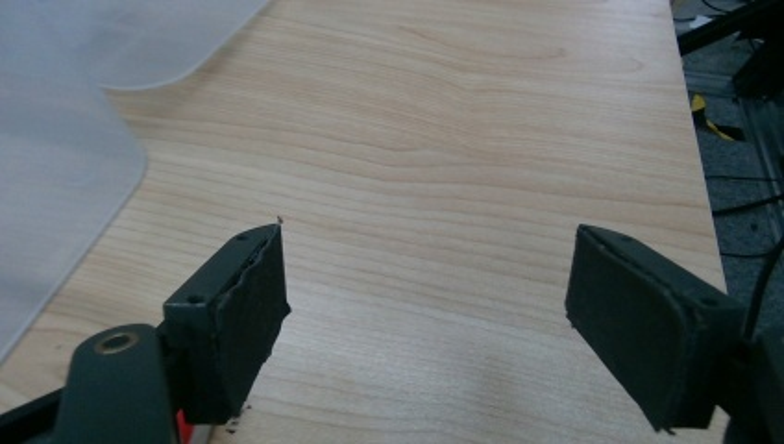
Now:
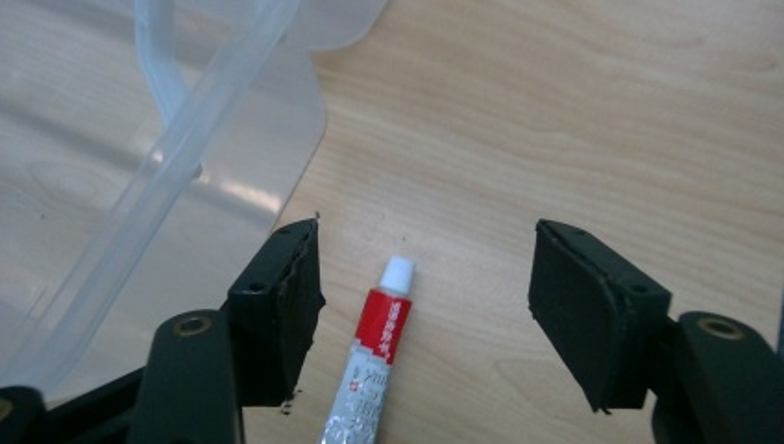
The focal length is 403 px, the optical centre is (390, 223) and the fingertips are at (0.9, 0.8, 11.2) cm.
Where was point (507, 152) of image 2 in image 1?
[364, 177]
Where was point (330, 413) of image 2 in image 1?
out of view
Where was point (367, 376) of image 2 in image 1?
out of view
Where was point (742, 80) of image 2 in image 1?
[614, 81]
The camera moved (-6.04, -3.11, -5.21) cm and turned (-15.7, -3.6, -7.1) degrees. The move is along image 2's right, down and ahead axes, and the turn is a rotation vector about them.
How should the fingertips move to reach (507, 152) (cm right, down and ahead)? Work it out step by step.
In image 1: (364, 177)
Lens distortion: small
With the camera's turn undone = (364, 177) rotated by (15.7, 3.6, 7.1) degrees = (402, 57)
Parallax in x = 402 − 507 = -105 px
Pixels from centre = 402 − 390 = 12 px
Depth = (focal length × move right − pixels from centre × move ahead) ÷ parallax = (403 × (-6.04) − 12 × (-5.21)) ÷ (-105) = (-2434.12 − (-62.52)) ÷ (-105) = -2371.6 ÷ (-105) = 22.6 cm
Right of the camera = (x − centre x) × depth ÷ focal length = (507 − 390) × 22.6 ÷ 403 = 6.6 cm
Down from the camera = (y − centre y) × depth ÷ focal length = (152 − 223) × 22.6 ÷ 403 = -4.0 cm
From the fingertips = (right, down, depth) − fingertips = (6.6, -4.0, 22.6) − (0.9, 0.8, 11.2) = (5.7, -4.8, 11.4) cm
Would closing now pinch that exact spot? no
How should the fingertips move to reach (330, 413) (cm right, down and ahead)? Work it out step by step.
In image 1: out of view, so can't triangulate
Estimated depth ≈ 17.8 cm
Right of the camera = (x − centre x) × depth ÷ focal length = (330 − 390) × 17.8 ÷ 403 = -2.7 cm
Down from the camera = (y − centre y) × depth ÷ focal length = (413 − 223) × 17.8 ÷ 403 = 8.4 cm
From the fingertips = (right, down, depth) − fingertips = (-2.7, 8.4, 17.8) − (0.9, 0.8, 11.2) = (-3.6, 7.6, 6.6) cm
Would closing now pinch that exact spot? no
